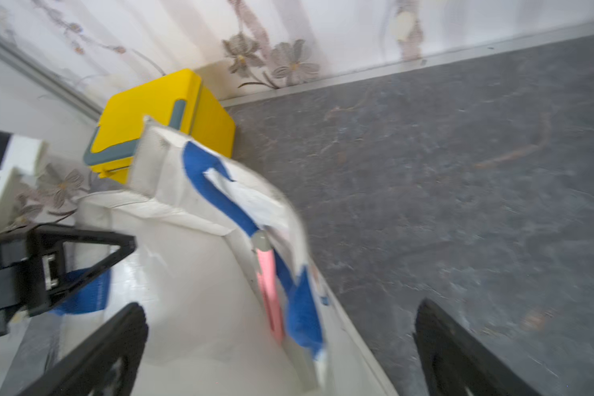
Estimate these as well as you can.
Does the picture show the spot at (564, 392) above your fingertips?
no
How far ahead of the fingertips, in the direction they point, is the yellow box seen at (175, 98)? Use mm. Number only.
377
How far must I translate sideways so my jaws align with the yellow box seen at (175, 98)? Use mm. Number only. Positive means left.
166
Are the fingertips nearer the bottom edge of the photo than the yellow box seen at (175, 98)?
yes
